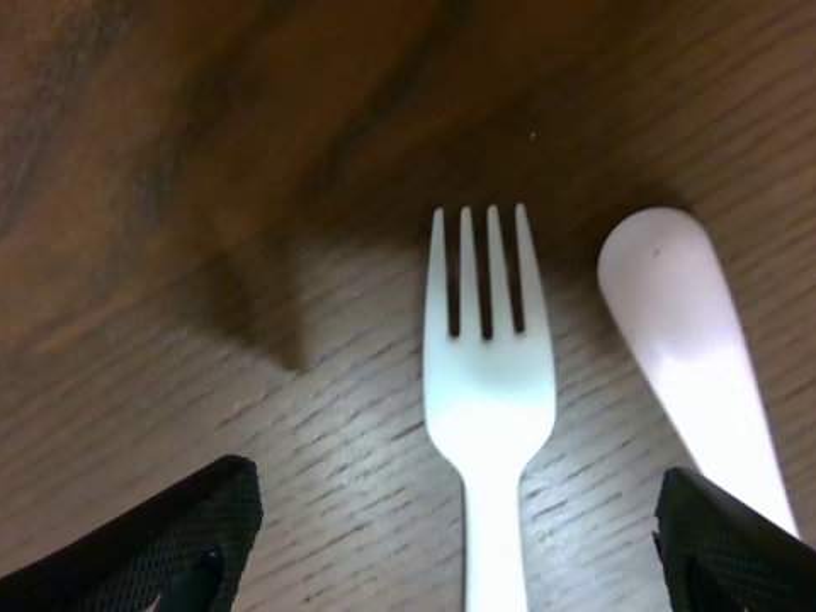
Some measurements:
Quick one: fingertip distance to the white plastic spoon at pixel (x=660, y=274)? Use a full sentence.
The white plastic spoon at pixel (x=660, y=274) lies roughly 56 mm from the fingertips.
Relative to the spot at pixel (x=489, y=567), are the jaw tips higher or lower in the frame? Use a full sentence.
The jaw tips are higher in the frame.
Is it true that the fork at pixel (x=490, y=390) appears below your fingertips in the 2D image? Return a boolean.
False.
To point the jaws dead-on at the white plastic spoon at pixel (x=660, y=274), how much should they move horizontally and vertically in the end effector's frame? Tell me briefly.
Shift 38 mm to the right and 34 mm up.
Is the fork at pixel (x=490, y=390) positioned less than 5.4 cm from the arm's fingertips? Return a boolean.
True
